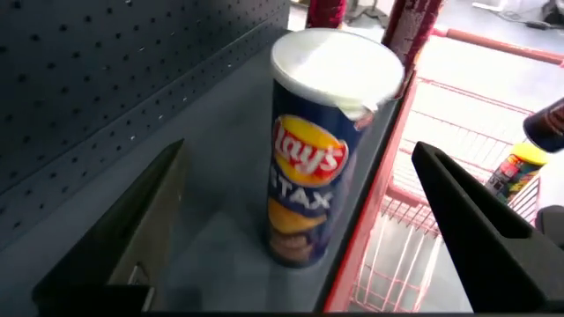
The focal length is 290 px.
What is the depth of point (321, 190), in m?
0.20
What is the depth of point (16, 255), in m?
0.28
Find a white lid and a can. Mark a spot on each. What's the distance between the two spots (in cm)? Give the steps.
White lid: pixel (336, 67), depth ~ 15.2 cm
Can: pixel (515, 172), depth ~ 52.1 cm
Gap across the image ~ 39.9 cm
Depth gap = 52.1 - 15.2 = 36.9 cm
Straight-line distance = sqrt(gap across the image**2 + depth gap**2) = sqrt(39.9**2 + 36.9**2) = 54.3 cm
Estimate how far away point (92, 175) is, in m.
0.34
